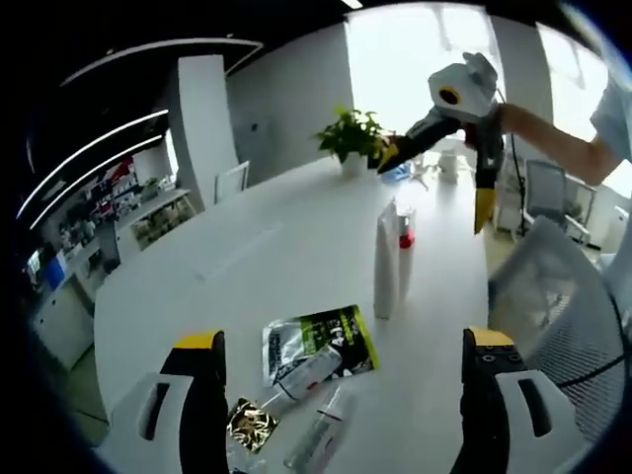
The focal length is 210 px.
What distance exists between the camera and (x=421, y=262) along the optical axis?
40.5 cm

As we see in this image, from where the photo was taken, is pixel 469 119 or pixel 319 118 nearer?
pixel 469 119

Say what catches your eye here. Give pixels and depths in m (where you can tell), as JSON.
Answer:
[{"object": "red-capped pink bottle", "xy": [406, 237], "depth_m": 0.255}, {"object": "green-and-black sachet", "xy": [321, 341], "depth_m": 0.282}, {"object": "potted plant", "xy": [351, 138], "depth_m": 0.916}, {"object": "mesh chair", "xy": [563, 306]}, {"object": "white table", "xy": [247, 257], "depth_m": 0.500}, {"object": "tall white bottle", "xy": [385, 262], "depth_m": 0.213}]

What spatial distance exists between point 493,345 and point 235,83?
3.769 metres

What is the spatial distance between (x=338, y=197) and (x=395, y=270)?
579 millimetres

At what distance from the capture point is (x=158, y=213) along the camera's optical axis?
9.281ft

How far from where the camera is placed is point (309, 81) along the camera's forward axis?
1.955 metres

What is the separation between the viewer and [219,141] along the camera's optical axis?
2.158 meters

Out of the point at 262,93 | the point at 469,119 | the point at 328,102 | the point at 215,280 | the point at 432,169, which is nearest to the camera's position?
the point at 469,119

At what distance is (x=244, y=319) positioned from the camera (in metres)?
0.329

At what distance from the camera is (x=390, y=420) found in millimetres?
172

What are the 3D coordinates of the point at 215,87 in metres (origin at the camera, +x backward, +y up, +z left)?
(-1.744, 1.967, 1.525)

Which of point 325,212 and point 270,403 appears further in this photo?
point 325,212

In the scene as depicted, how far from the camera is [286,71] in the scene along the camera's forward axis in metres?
1.953

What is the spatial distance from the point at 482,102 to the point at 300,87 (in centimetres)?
267.0

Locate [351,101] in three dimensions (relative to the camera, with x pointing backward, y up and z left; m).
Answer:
(-1.949, 1.593, -0.160)

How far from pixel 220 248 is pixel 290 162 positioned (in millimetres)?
2428

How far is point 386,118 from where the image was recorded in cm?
195.8
